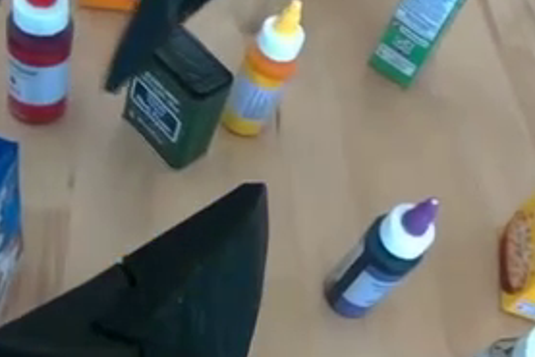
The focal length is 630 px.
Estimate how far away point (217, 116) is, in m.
0.393
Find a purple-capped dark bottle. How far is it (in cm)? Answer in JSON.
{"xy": [383, 253], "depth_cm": 34.2}
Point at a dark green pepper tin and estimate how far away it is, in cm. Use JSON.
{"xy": [178, 95], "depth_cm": 36.5}
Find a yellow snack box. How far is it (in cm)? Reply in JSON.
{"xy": [530, 257], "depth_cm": 43.0}
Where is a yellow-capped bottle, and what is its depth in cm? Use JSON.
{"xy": [265, 68], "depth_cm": 39.8}
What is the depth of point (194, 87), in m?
0.358
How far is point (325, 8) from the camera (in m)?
0.568
